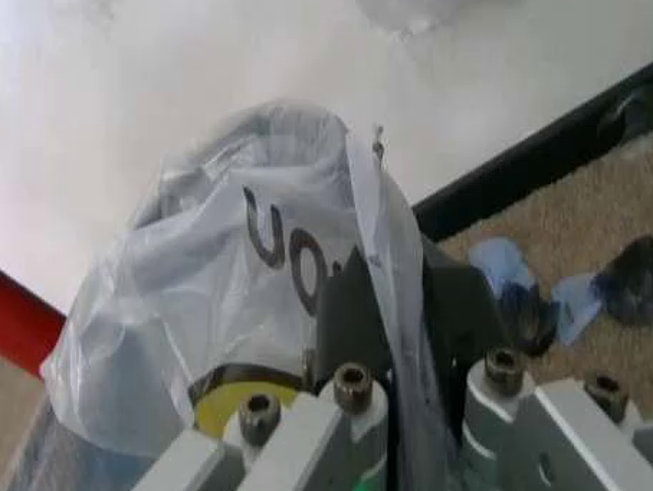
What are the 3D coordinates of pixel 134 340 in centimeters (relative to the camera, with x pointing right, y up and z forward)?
(-7.8, -2.9, 19.1)

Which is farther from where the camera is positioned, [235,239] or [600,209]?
[600,209]

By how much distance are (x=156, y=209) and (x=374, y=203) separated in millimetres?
104

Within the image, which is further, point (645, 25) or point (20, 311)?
point (20, 311)

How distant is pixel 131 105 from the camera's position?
19.23 inches

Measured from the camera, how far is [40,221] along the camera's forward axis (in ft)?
2.015

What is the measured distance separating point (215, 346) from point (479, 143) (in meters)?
0.363

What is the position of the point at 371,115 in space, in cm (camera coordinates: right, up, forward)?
(4.5, 9.4, 45.7)

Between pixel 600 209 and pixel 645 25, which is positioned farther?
pixel 600 209

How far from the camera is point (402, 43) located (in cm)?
41.0

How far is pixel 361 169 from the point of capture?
114mm

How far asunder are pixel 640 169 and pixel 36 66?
0.581m

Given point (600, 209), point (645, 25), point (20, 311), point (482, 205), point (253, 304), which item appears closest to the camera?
point (253, 304)

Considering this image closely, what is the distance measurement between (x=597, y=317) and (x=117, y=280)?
372mm

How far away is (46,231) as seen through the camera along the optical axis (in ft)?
2.046

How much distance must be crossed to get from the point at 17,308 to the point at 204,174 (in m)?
0.711

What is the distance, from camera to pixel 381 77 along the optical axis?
433mm

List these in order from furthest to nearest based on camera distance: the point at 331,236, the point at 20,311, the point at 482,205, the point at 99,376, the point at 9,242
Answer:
the point at 20,311 > the point at 9,242 > the point at 482,205 > the point at 99,376 > the point at 331,236

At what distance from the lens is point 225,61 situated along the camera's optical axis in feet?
1.455

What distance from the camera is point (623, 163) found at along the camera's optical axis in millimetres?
422

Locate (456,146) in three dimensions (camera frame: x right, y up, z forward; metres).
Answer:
(0.131, 0.075, 0.468)

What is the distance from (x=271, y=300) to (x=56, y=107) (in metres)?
0.454

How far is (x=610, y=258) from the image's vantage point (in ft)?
1.305
